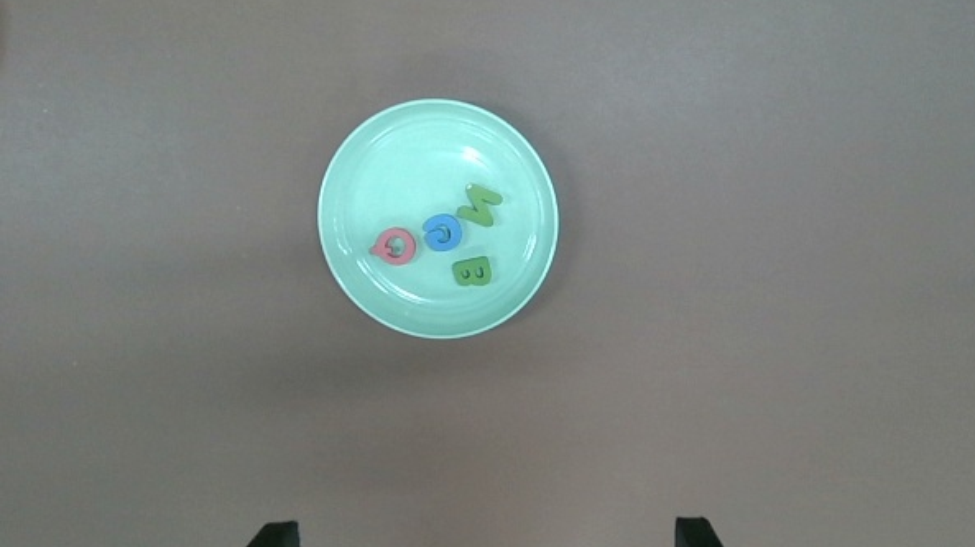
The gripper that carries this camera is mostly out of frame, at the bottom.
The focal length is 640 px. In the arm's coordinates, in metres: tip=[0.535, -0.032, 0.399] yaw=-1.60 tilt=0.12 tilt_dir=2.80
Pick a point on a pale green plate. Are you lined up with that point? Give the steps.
Pale green plate: at (378, 168)
Going straight down, the gripper lands at: (528, 267)
Offset right in the image ≈ -0.125 m
Offset up in the image ≈ 0.084 m
Image right, in the arm's axes = (cos(yaw), sin(yaw)) = (cos(-1.60), sin(-1.60)) = (-0.029, -1.000)
Image up, in the arm's axes = (-sin(yaw), cos(yaw)) = (1.000, -0.029)
Move = offset right × image right + offset up × image up = -0.125 × (-0.029, -1.000) + 0.084 × (1.000, -0.029) = (0.088, 0.123) m
New position = tip + move = (0.535, -0.032) + (0.088, 0.123) = (0.623, 0.091) m
Distance to move = √(0.088² + 0.123²) = 0.151 m
Lined up (within 0.02 m)? 0.151 ≥ 0.02, so no
